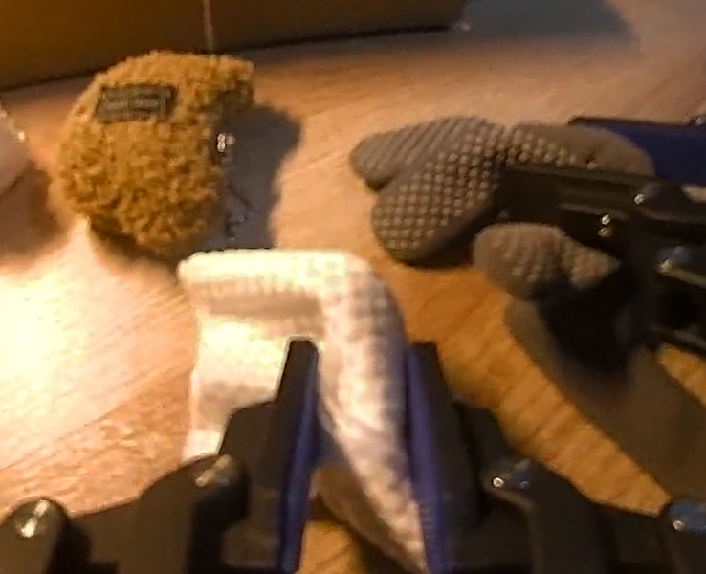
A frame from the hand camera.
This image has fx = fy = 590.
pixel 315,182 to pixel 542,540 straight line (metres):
0.140
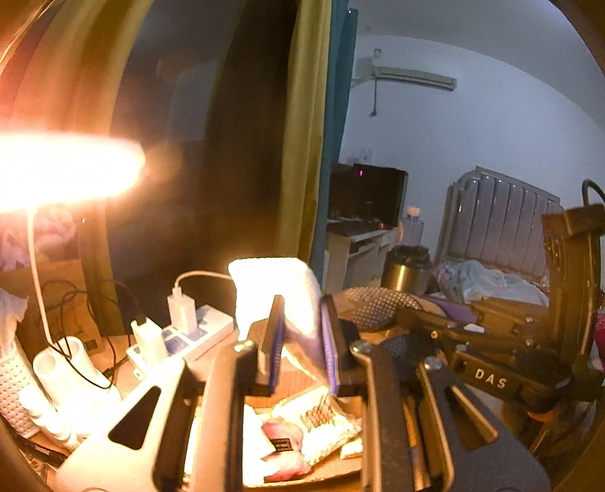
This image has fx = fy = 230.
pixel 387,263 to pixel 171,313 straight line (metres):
0.367
